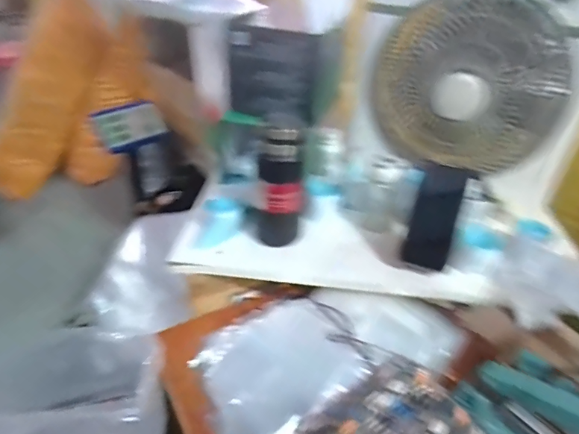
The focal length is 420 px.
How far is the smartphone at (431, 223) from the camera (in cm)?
65.2
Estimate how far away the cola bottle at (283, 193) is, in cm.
68.6
